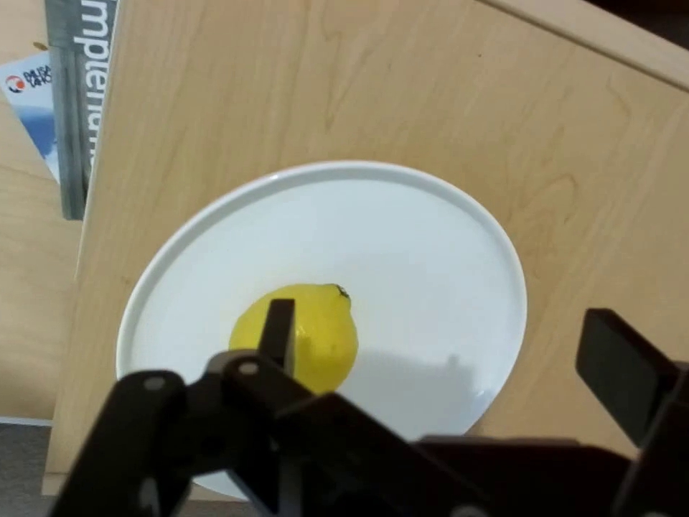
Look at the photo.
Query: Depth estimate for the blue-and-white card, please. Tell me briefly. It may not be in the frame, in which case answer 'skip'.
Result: The blue-and-white card sits 27.7 cm from the camera.
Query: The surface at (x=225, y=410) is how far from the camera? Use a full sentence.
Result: The camera's distance to the surface at (x=225, y=410) comes out to 10.9 cm.
